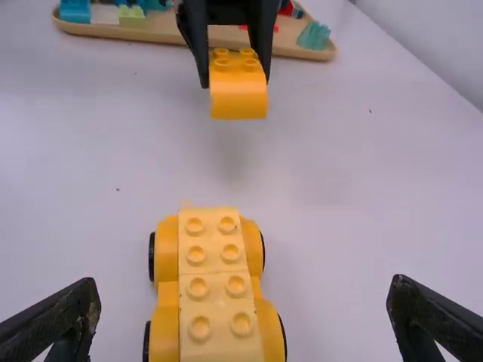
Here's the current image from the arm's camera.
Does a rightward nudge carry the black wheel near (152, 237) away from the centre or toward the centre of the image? Toward the centre
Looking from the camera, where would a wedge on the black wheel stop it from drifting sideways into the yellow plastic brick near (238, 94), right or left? Right
